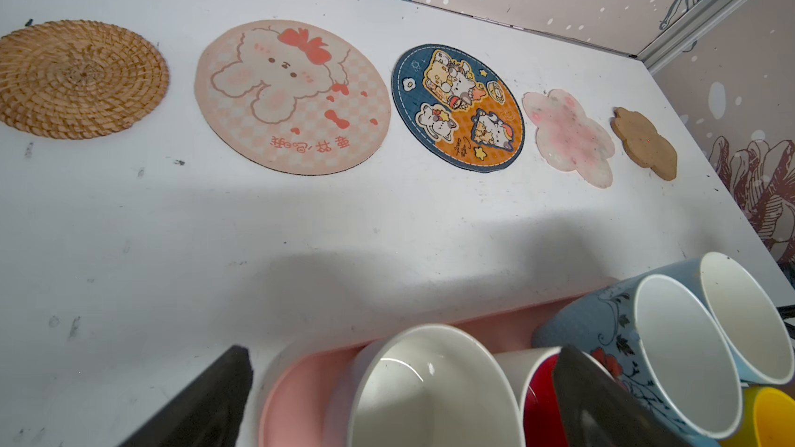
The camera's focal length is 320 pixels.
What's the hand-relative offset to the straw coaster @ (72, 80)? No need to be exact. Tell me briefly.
About 24 centimeters left, 4 centimeters up and 18 centimeters forward.
